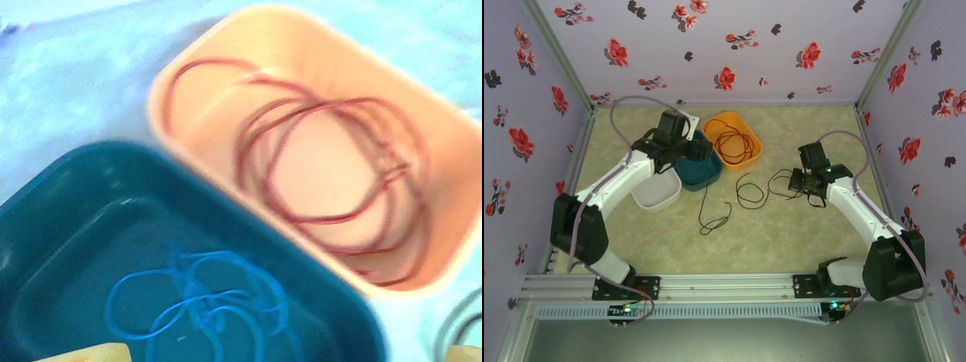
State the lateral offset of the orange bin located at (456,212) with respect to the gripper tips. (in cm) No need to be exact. right: 13 centimetres
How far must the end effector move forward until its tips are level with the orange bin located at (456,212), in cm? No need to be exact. 19 centimetres
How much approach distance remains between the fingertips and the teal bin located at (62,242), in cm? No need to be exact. 16 centimetres
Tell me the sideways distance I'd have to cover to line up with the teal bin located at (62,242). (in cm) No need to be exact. left: 16 centimetres
